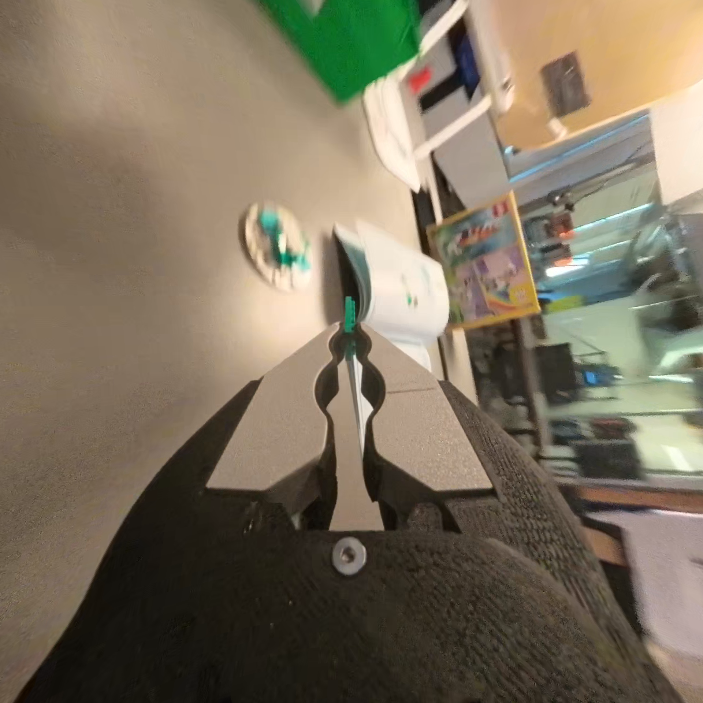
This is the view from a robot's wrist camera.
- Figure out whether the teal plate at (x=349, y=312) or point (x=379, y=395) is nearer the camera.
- Point (x=379, y=395).
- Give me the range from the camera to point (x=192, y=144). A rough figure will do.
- 18 centimetres.
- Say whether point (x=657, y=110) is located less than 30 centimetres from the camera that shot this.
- No.
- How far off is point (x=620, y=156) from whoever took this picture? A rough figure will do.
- 381 centimetres.
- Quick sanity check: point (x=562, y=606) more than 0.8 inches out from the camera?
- Yes.
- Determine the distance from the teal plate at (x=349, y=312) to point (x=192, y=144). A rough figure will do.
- 15 centimetres.
